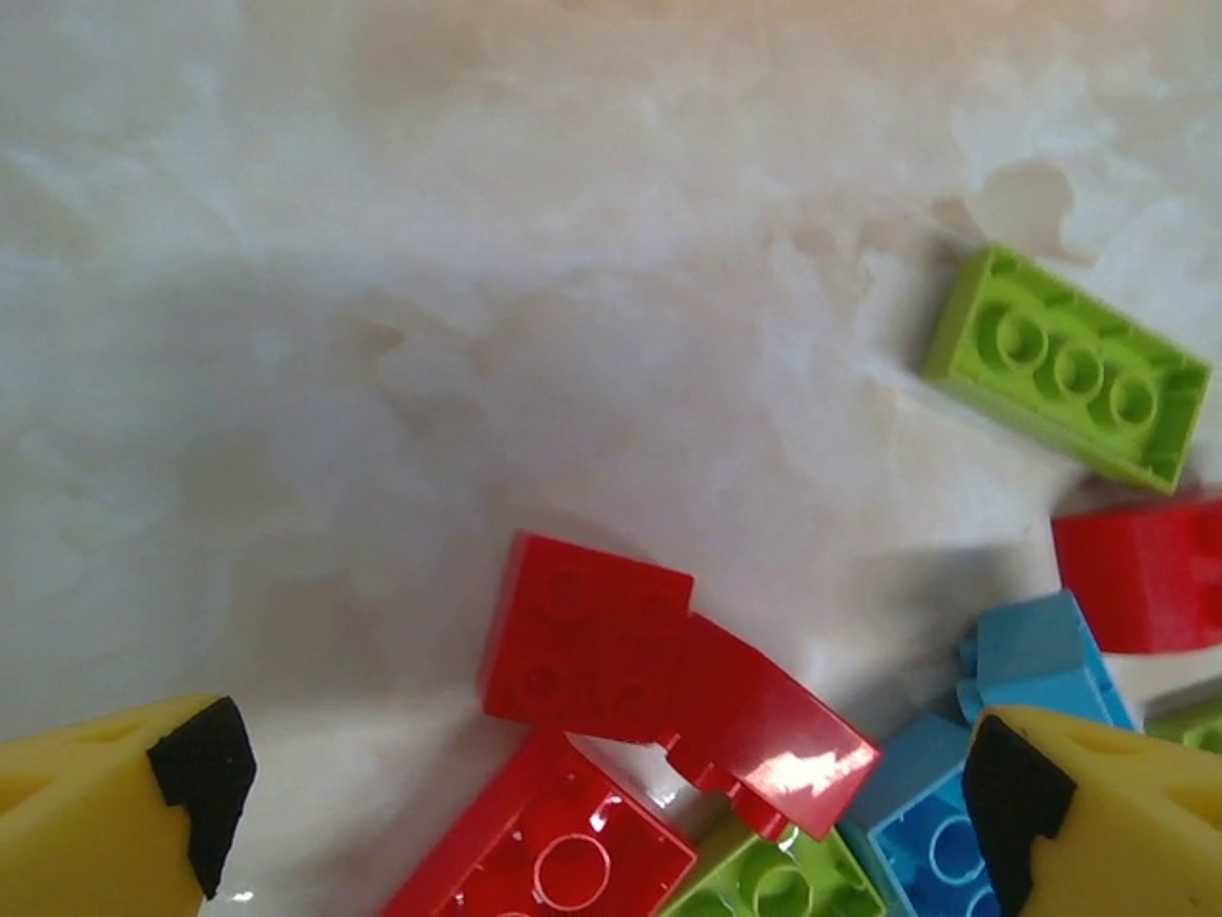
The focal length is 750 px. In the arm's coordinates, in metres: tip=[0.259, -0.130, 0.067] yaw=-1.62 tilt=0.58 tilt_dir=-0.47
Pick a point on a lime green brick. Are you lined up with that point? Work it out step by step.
Lime green brick: at (1070, 367)
Going straight down, the gripper lands at: (550, 679)
Offset right in the image ~ 0.123 m
Offset up in the image ~ 0.062 m
Image right, in the arm's axes = (cos(yaw), sin(yaw)) = (cos(-1.62), sin(-1.62)) = (-0.049, -0.999)
Image up, in the arm's axes = (-sin(yaw), cos(yaw)) = (0.999, -0.049)
Move = offset right * image right + offset up * image up = 0.123 * (-0.049, -0.999) + 0.062 * (0.999, -0.049) = (0.056, -0.126) m
Goal = tip + move = (0.259, -0.130) + (0.056, -0.126) = (0.315, -0.256) m
Length of the move = sqrt(0.056**2 + (-0.126)**2) = 0.138 m
Lined up (within 0.02 m)? 0.138 >= 0.02, so no
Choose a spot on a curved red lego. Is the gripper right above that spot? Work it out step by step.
Curved red lego: at (659, 679)
Going straight down, the gripper lands at: (550, 679)
Offset right in the image ~ 0.019 m
Offset up in the image ~ -0.001 m
Image right, in the arm's axes = (cos(yaw), sin(yaw)) = (cos(-1.62), sin(-1.62)) = (-0.049, -0.999)
Image up, in the arm's axes = (-sin(yaw), cos(yaw)) = (0.999, -0.049)
Move = offset right * image right + offset up * image up = 0.019 * (-0.049, -0.999) + (-0.001) * (0.999, -0.049) = (-0.002, -0.019) m
Goal = tip + move = (0.259, -0.130) + (-0.002, -0.019) = (0.257, -0.149) m
Length of the move = sqrt((-0.002)**2 + (-0.019)**2) = 0.019 m
Lined up (within 0.02 m)? 0.019 < 0.02, so yes
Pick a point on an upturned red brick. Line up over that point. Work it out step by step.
Upturned red brick: at (545, 851)
Going straight down, the gripper lands at: (550, 679)
Offset right in the image ~ -0.001 m
Offset up in the image ~ -0.029 m
Image right, in the arm's axes = (cos(yaw), sin(yaw)) = (cos(-1.62), sin(-1.62)) = (-0.049, -0.999)
Image up, in the arm's axes = (-sin(yaw), cos(yaw)) = (0.999, -0.049)
Move = offset right * image right + offset up * image up = -0.001 * (-0.049, -0.999) + (-0.029) * (0.999, -0.049) = (-0.029, 0.002) m
Goal = tip + move = (0.259, -0.130) + (-0.029, 0.002) = (0.230, -0.128) m
Length of the move = sqrt((-0.029)**2 + 0.002**2) = 0.029 m
Lined up to begin with (within 0.02 m)? 0.029 >= 0.02, so no
